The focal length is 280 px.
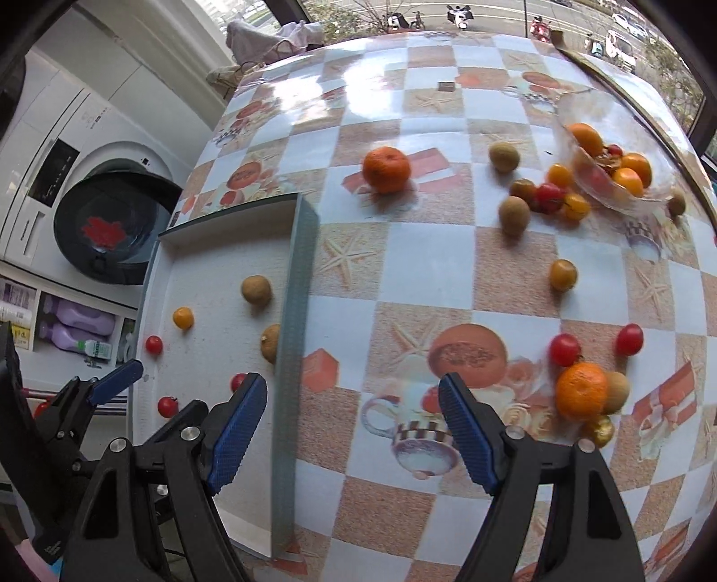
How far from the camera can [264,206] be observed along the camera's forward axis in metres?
0.218

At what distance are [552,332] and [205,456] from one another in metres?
0.196

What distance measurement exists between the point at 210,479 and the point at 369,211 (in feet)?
0.678

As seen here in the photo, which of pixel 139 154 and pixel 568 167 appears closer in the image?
pixel 568 167

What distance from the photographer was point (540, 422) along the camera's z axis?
0.445 ft

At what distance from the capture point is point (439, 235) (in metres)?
0.190

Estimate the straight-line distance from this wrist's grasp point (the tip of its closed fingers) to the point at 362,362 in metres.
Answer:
0.058

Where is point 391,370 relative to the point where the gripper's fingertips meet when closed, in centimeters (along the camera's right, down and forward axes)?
(2.5, 0.6, 4.9)

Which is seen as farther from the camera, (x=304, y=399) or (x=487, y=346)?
(x=304, y=399)

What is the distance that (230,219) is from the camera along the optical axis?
0.238m

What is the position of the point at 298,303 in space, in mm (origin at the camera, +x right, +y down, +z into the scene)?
(-38, -2, 197)

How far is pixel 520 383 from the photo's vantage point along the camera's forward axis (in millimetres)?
147

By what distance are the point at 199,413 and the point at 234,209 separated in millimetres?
177

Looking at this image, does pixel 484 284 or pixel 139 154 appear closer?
pixel 484 284

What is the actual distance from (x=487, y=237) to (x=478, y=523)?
8.06 inches

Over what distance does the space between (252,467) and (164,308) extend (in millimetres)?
211

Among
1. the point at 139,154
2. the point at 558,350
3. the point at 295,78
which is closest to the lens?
the point at 558,350

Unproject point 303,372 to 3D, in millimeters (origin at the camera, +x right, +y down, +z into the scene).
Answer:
(-36, 50, 199)

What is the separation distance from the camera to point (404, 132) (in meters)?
0.224

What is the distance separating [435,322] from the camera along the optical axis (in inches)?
6.95

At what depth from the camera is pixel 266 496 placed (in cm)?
18.0

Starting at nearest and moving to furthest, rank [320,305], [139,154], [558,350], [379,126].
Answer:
[558,350], [320,305], [379,126], [139,154]

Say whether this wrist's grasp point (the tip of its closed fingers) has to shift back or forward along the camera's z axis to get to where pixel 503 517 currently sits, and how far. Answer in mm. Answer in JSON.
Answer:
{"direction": "back", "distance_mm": 88}

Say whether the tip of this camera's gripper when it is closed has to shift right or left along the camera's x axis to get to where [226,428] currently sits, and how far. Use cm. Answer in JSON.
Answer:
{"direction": "left", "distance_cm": 4.1}

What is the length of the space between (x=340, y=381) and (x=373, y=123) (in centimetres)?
24.8

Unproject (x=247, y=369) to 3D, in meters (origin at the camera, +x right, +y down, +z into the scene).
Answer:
(-0.086, 0.052, 0.211)

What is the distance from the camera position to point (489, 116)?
0.198m
